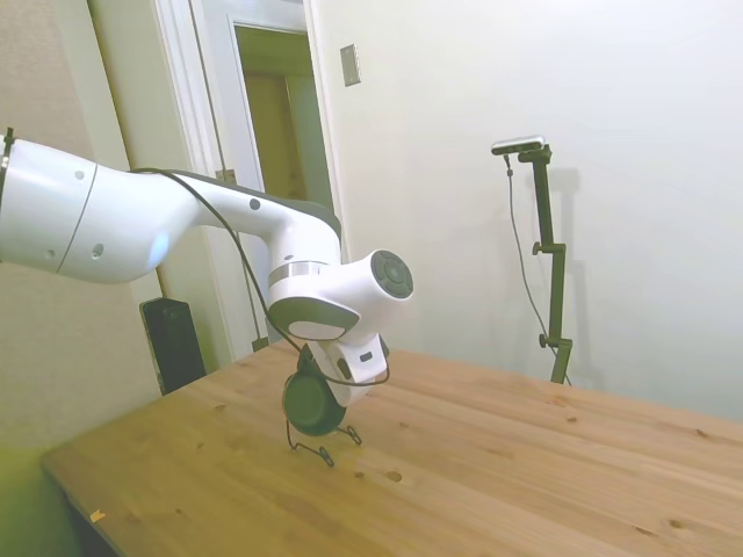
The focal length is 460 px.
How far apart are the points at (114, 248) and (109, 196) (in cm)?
4.6
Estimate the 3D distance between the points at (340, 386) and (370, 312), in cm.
18.6
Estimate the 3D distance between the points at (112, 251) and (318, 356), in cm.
38.3
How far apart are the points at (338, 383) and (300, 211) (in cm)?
27.3
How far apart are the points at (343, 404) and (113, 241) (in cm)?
41.5
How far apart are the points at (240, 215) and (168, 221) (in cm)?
11.7
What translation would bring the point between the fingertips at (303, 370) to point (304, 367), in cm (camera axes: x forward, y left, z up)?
-3.2, -0.7, 1.2
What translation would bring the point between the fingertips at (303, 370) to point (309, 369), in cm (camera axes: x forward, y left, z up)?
-4.3, -1.6, 1.1
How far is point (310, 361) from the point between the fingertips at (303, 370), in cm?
6.3
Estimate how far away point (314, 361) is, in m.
0.758
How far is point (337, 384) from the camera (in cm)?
70.2
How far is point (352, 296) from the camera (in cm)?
54.5
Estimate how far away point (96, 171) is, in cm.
40.9
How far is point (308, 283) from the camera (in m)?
0.536
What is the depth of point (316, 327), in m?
0.554
